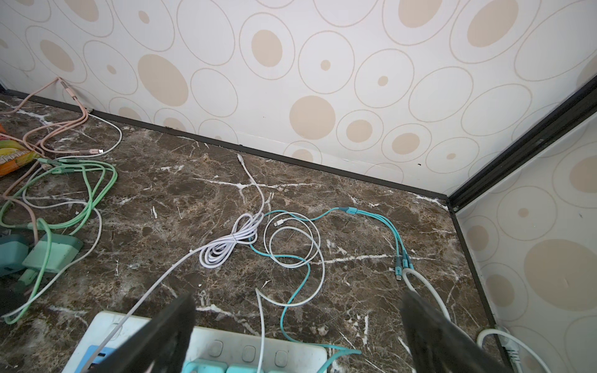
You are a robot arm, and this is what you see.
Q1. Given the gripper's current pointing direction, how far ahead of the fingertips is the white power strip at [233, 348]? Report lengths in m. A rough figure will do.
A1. 0.09 m

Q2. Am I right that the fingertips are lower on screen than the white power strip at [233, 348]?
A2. no

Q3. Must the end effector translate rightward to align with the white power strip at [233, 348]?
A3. no

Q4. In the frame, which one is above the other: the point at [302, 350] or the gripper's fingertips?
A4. the gripper's fingertips

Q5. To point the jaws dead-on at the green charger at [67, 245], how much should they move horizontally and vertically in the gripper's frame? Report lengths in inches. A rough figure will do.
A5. left by 13 in, down by 5 in

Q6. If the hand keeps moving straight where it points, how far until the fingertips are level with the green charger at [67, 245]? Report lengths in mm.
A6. 177 mm

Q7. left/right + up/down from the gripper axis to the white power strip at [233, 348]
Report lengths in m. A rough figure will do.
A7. left by 0.08 m, down by 0.21 m

